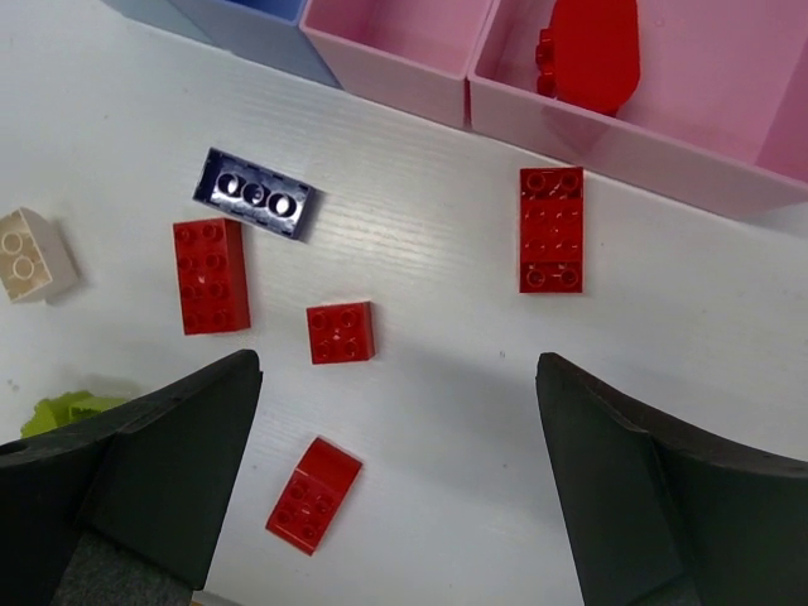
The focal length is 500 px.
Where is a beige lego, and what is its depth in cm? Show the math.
Location: (38, 270)
Edge pixels: (9, 214), (48, 297)
Span in pixels = sqrt((48 - 9)**2 + (297 - 214)**2) = 92 px
Actual span ~ 5.1 cm
Distance from the camera = focal length * actual span / span in pixels = 500 * 5.1 / 92 = 27.7 cm
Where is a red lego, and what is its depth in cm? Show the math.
Location: (323, 476)
Edge pixels: (288, 540), (339, 449)
Span in pixels = sqrt((339 - 288)**2 + (540 - 449)**2) = 104 px
Actual span ~ 5.7 cm
Distance from the camera = focal length * actual span / span in pixels = 500 * 5.7 / 104 = 27.4 cm
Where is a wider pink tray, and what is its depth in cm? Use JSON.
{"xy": [711, 133], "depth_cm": 25.2}
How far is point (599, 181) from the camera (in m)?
0.263
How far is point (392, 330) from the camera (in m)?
0.280
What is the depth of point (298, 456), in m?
0.290
